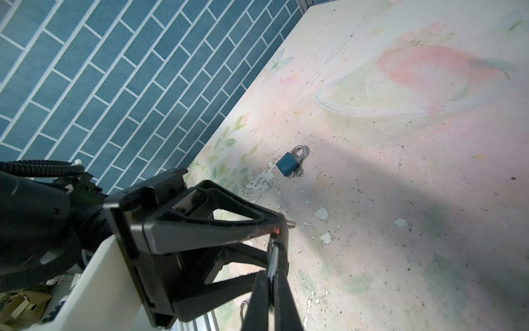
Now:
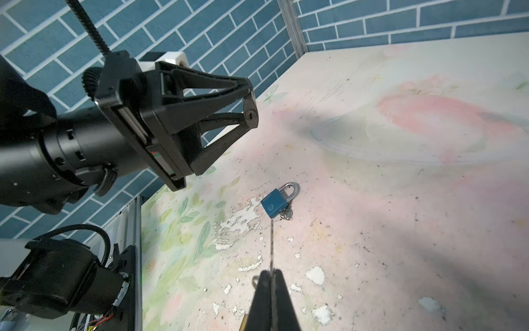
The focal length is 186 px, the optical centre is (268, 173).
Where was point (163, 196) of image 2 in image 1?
[196, 169]
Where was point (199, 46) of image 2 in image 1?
[204, 23]
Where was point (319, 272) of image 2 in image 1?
[324, 211]
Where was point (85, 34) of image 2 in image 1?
[107, 34]
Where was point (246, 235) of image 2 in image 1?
[267, 192]
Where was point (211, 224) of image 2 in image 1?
[238, 186]
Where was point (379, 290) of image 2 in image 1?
[367, 217]
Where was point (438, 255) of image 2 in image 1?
[413, 189]
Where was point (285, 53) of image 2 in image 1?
[288, 10]
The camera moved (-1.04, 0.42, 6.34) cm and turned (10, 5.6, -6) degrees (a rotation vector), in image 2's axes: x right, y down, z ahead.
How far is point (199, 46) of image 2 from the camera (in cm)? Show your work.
Same point in image 1: (204, 23)
Lens distortion: small, but non-square pixels can throw off triangulation
Depth by eye ≈ 53.0 cm
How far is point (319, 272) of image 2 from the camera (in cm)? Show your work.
Same point in image 1: (324, 211)
Lens distortion: small, but non-square pixels can throw off triangulation
Depth by eye ≈ 21.7 cm
